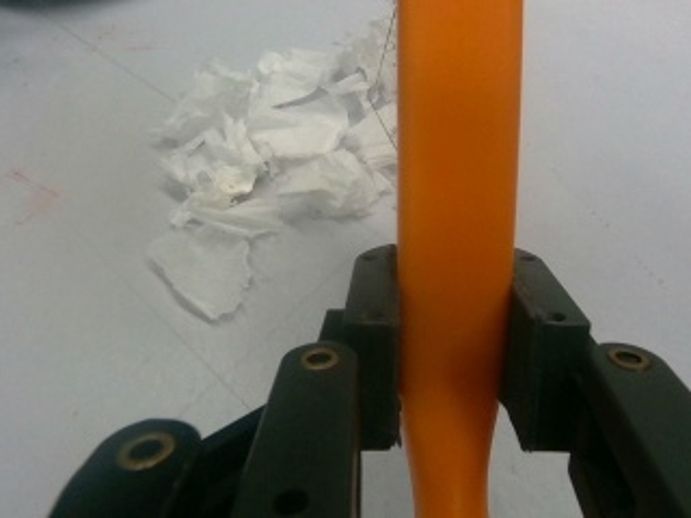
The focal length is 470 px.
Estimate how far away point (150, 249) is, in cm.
22.1
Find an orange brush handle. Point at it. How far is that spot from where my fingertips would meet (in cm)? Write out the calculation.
Where the fingertips would meet: pixel (440, 285), depth: about 11.2 cm
Orange brush handle: pixel (458, 35), depth: about 7.8 cm
Ahead = object depth - fingertip depth = 7.8 - 11.2 = -3.4 cm
Right of the fingertips: about 0.1 cm
Down from the fingertips: about -4.4 cm
Distance = sqrt(ahead^2 + right^2 + down^2) = sqrt((-3.4)^2 + 0.1^2 + (-4.4)^2) = 5.6 cm
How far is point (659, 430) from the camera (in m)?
0.056
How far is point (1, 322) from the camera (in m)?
0.202
